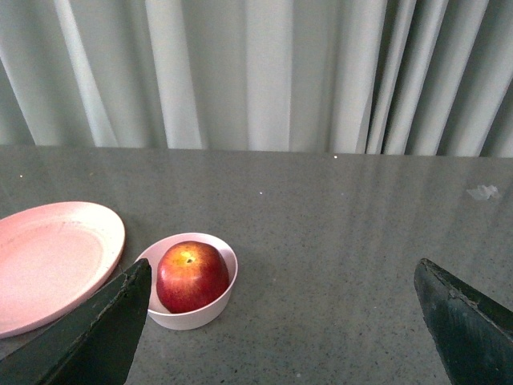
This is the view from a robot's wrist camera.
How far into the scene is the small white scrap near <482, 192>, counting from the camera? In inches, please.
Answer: 23.1 in.
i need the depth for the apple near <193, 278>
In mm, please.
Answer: 337 mm.
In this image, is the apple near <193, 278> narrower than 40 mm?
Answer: No.
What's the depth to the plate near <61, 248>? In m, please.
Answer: 0.462 m.
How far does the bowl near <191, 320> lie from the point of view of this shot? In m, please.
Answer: 0.339 m.
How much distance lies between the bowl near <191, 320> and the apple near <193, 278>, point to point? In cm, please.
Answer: 4.6 cm.
